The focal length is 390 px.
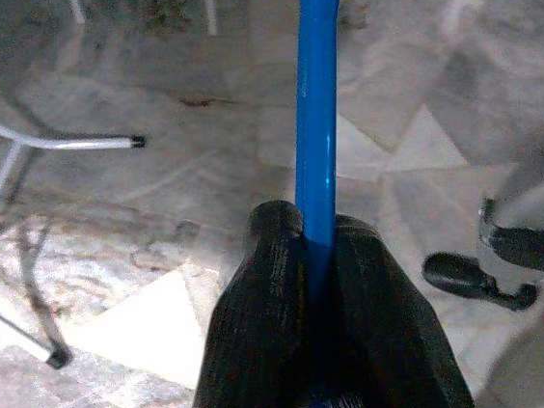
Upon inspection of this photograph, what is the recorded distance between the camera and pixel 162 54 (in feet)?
3.160

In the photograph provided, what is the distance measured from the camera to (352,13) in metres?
0.964

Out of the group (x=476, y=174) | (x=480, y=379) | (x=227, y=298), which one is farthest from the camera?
(x=476, y=174)

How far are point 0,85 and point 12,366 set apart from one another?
0.681 m

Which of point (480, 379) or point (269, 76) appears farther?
point (269, 76)

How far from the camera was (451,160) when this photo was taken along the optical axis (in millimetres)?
818

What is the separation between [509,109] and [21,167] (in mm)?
1120

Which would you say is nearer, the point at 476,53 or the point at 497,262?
the point at 497,262

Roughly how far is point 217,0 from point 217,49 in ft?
0.527

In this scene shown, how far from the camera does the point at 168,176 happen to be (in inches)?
33.63

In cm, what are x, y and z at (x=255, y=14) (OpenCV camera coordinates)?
(-4.2, -47.0, 96.9)

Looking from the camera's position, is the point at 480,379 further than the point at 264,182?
No

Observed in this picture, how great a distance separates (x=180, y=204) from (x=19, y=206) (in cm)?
37.7

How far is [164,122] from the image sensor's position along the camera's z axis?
0.900m

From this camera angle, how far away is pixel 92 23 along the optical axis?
1.034 metres

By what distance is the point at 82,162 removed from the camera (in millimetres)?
899

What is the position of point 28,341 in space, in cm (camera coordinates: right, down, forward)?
(-44.4, 25.2, 71.7)

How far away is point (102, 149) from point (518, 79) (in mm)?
969

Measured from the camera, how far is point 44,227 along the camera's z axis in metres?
0.860

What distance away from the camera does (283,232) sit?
0.073 m

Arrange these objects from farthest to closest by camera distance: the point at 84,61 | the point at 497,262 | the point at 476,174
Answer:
1. the point at 84,61
2. the point at 476,174
3. the point at 497,262

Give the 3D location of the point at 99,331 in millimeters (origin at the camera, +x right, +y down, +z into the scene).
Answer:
(-332, 246, 758)

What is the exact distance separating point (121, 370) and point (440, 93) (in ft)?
2.883
